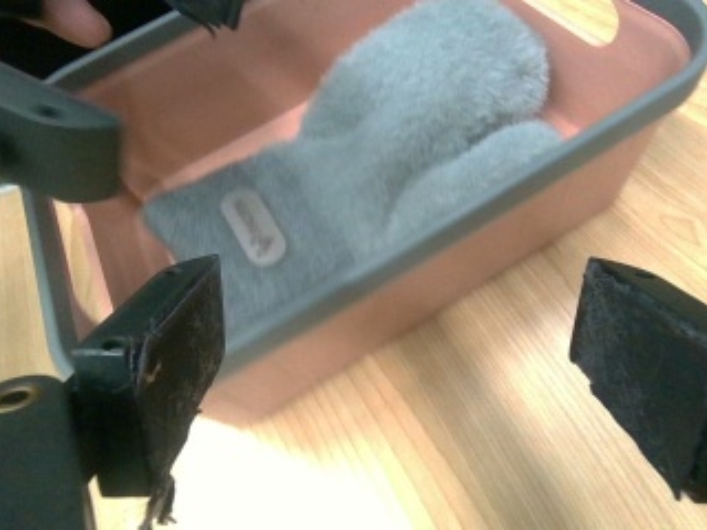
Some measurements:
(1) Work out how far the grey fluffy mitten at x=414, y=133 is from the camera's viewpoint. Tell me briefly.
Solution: About 22.3cm from the camera.
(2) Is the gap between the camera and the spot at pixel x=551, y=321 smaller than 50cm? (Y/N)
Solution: Y.
